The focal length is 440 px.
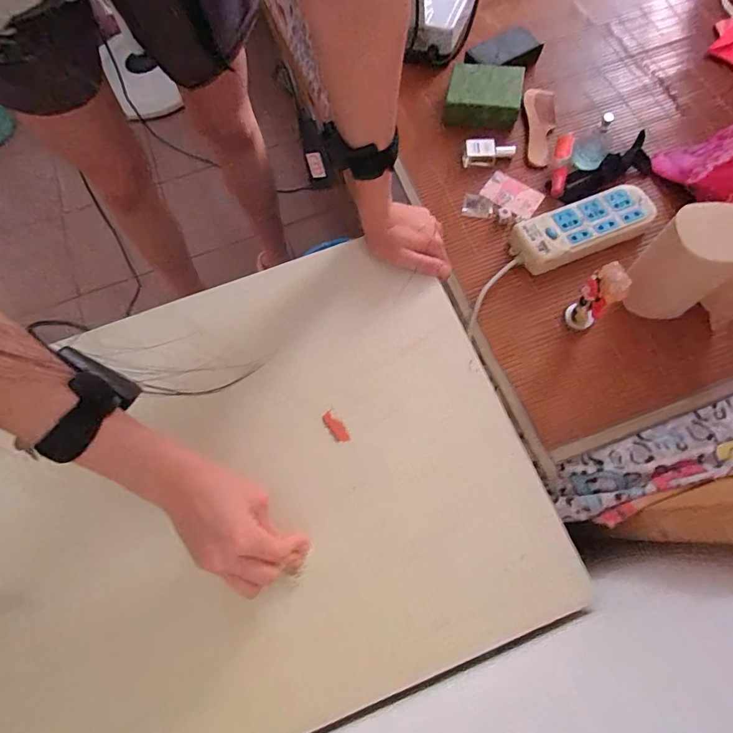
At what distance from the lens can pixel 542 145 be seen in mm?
722

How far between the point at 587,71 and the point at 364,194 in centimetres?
59.2

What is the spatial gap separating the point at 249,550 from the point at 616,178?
73.3 centimetres

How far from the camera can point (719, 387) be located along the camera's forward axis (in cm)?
57.0

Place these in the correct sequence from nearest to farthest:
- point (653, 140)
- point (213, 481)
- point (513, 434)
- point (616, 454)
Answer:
1. point (213, 481)
2. point (513, 434)
3. point (616, 454)
4. point (653, 140)

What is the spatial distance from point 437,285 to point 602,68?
0.621 m

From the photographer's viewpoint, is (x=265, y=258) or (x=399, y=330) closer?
(x=399, y=330)

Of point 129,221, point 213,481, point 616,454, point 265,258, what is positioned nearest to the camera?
point 213,481

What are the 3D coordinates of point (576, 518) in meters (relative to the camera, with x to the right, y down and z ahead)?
(0.248, 0.179, 0.520)

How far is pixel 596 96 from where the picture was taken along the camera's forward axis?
2.565ft

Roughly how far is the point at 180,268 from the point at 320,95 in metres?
0.500

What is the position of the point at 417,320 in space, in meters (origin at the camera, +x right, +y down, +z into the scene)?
(0.062, -0.056, 0.536)

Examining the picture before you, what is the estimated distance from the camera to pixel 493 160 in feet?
2.361

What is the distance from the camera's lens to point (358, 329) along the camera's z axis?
0.560m

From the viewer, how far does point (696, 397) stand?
0.565m

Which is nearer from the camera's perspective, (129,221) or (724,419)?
(724,419)

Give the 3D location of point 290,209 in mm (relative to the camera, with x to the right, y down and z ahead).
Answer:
(-185, -384, 1072)

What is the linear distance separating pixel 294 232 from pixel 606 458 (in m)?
0.855

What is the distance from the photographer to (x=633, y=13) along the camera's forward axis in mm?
827

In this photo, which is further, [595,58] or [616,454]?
[595,58]

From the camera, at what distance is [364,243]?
0.550 m

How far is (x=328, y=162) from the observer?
1.497ft

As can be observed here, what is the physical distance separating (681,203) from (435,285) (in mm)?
422
